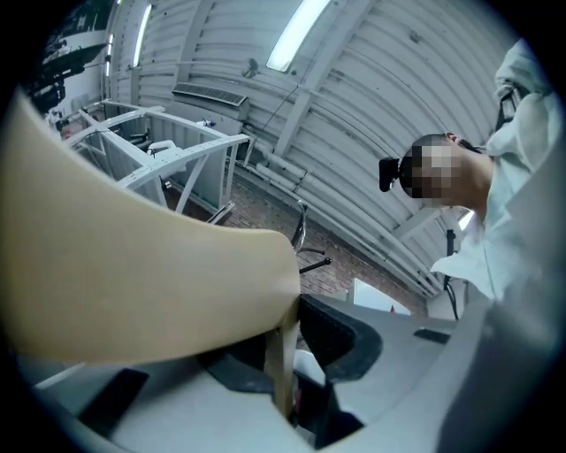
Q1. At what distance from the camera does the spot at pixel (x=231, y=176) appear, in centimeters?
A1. 84.7cm

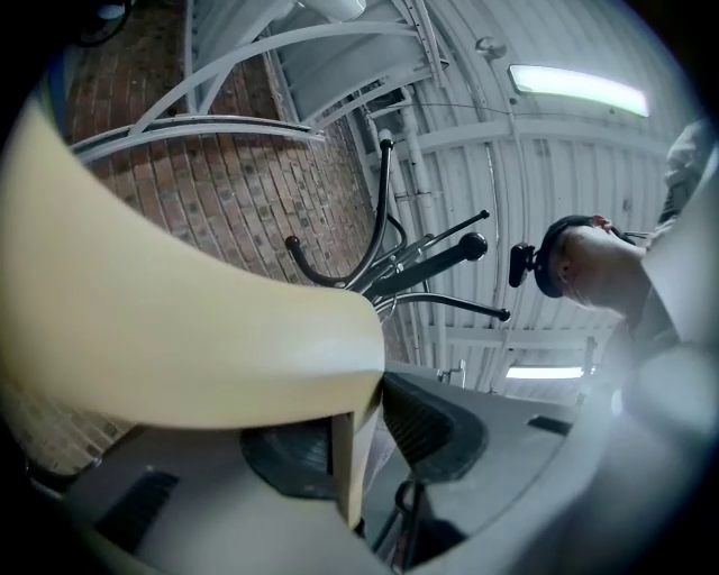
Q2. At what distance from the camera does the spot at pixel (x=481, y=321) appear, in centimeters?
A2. 165.3cm

